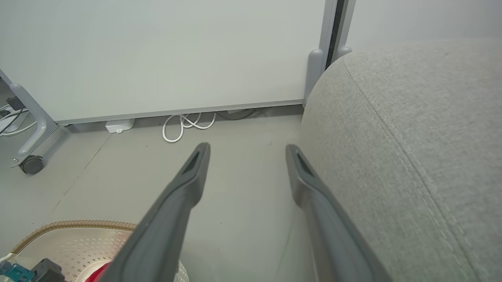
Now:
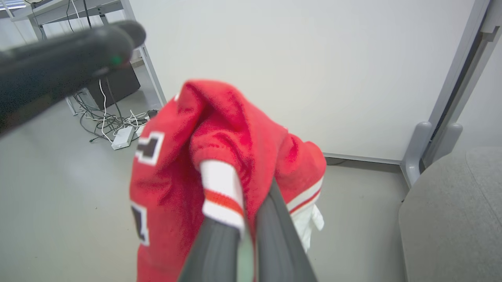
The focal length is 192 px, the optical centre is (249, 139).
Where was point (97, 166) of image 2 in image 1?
out of view
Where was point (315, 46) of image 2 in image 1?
out of view
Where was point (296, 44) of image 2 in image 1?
out of view
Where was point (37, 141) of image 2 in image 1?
out of view
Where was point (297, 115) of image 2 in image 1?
[182, 62]
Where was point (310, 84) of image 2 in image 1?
[182, 16]
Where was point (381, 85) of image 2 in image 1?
[264, 8]
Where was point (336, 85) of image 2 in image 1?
[214, 14]
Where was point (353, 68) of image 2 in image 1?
out of view
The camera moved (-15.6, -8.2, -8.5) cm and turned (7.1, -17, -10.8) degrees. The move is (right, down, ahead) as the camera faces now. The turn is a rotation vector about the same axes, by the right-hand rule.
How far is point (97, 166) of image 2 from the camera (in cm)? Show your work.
Match in image 1: out of view, so can't triangulate
Depth by eye ≈ 100.3 cm
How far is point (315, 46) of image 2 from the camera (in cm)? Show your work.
Match in image 1: out of view, so can't triangulate
Depth by eye ≈ 53.9 cm
